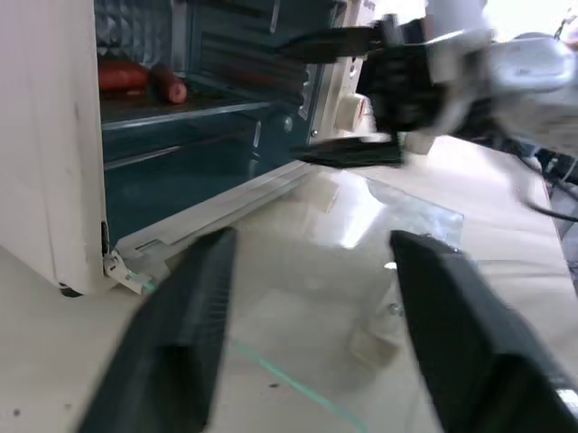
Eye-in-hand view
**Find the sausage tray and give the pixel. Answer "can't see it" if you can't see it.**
(172, 106)

